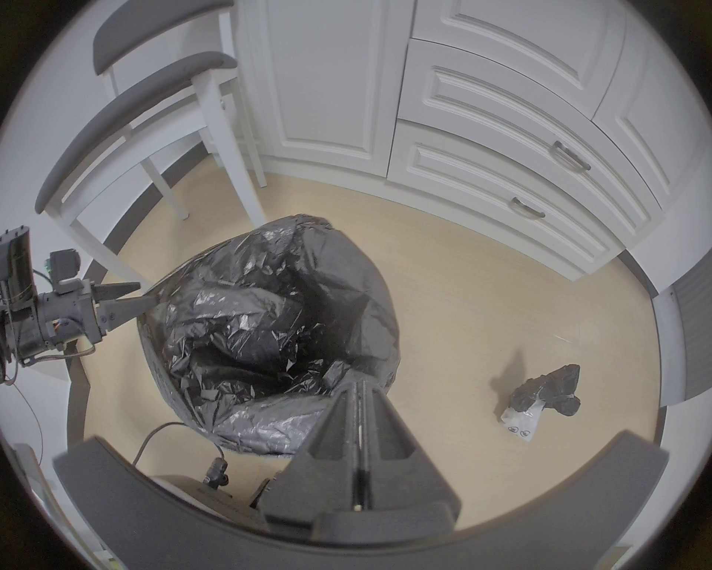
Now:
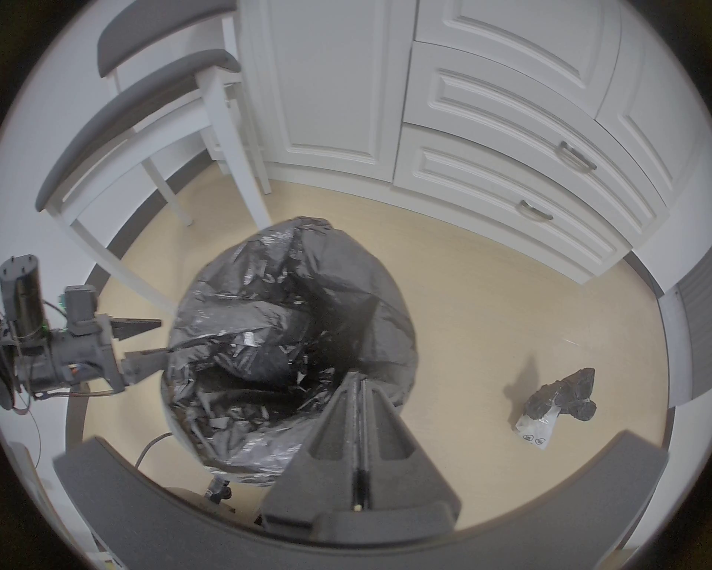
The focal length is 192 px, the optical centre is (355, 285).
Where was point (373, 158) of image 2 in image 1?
[367, 153]
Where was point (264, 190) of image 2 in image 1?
[259, 183]
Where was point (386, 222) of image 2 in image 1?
[379, 216]
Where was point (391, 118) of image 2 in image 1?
[386, 114]
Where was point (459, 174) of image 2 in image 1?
[452, 171]
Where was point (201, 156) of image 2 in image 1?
[196, 149]
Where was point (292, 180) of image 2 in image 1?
[287, 173]
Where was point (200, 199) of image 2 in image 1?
[195, 192]
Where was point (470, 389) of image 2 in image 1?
[456, 381]
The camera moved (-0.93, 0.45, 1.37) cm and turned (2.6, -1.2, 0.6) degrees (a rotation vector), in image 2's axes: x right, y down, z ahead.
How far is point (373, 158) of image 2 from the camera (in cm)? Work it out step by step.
In image 1: (367, 153)
Lens distortion: too large to triangulate
Depth ~ 46.5 cm
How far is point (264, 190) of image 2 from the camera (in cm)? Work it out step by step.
In image 1: (259, 183)
Lens distortion: too large to triangulate
Depth ~ 60.9 cm
